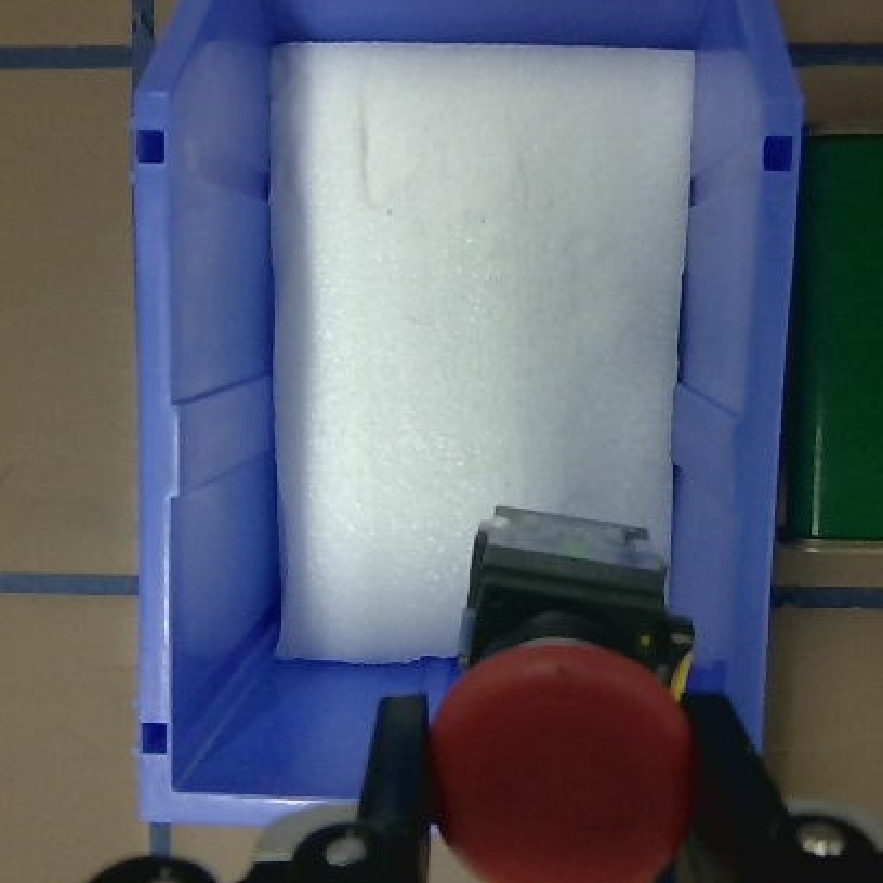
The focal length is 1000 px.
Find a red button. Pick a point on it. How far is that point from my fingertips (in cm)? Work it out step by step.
Where the fingertips would meet: pixel (551, 759), depth ≈ 16.0 cm
Red button: pixel (561, 743), depth ≈ 13.8 cm
Ahead = object depth - fingertip depth = 13.8 - 16.0 = -2.2 cm
Right of the fingertips ≈ 0.0 cm
Down from the fingertips ≈ -1.0 cm
Straight-line distance = sqrt(ahead^2 + right^2 + down^2) = sqrt((-2.2)^2 + 0.0^2 + (-1.0)^2) = 2.4 cm
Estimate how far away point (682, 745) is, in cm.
14.0
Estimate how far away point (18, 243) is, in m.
0.450
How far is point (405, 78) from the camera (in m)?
0.407
